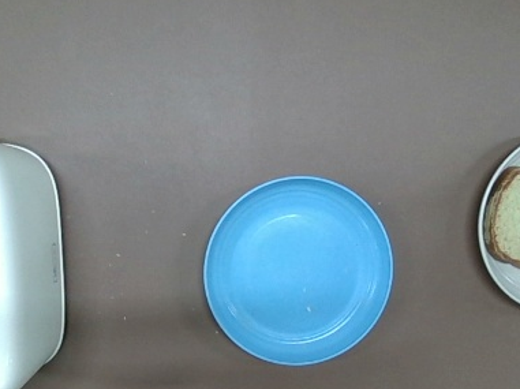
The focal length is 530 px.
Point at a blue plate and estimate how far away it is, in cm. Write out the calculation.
Pixel: (298, 270)
Edges: (230, 338), (365, 203)
Size in pixels = sqrt((365 - 230)**2 + (338 - 203)**2) = 191 px
Actual size ~ 19.9 cm
Depth = focal length * actual size / size in pixels = 530 * 19.9 / 191 = 55.2 cm
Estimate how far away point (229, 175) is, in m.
0.556
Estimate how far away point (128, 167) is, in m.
0.550
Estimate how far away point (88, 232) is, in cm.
55.7
